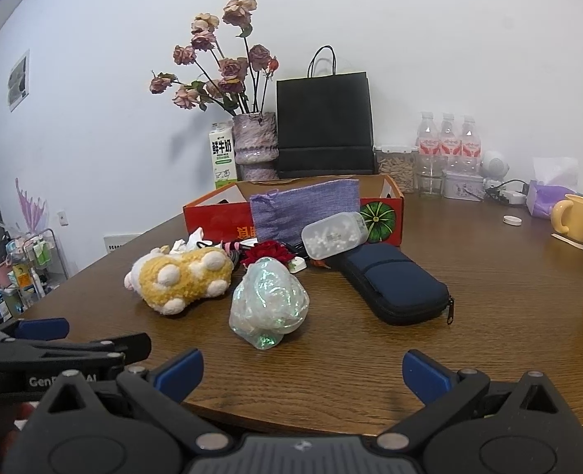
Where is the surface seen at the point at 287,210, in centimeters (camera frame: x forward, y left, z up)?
(39.1, 0.5, 3.3)

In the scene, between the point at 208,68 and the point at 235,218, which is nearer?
the point at 235,218

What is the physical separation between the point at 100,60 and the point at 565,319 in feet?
5.436

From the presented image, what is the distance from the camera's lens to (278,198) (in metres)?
0.383

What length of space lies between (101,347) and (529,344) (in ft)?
1.037

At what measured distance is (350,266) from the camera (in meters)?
0.325

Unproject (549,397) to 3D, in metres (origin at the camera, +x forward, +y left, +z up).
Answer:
(0.054, -0.073, -0.042)

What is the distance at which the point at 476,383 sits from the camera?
0.070 meters

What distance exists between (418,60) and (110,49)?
47.95 inches

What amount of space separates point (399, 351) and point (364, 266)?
0.108 meters

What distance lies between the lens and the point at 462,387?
2.74 inches

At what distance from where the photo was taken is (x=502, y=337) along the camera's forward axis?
210 mm

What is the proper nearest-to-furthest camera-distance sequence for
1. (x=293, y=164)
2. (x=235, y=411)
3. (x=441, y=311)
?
1. (x=235, y=411)
2. (x=441, y=311)
3. (x=293, y=164)

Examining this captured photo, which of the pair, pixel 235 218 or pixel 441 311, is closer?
pixel 441 311

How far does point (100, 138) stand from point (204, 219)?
43.41 inches

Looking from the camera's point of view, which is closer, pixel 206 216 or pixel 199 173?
pixel 206 216

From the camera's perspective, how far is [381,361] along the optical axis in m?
0.211

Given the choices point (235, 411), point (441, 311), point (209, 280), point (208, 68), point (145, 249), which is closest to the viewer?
point (235, 411)

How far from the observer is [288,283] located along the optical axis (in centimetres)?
23.5

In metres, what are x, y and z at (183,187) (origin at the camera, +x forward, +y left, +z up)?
(1.103, 0.407, 0.194)

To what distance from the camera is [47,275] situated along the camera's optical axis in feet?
5.228

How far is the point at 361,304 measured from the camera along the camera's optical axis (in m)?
0.289

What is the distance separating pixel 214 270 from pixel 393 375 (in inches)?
8.00
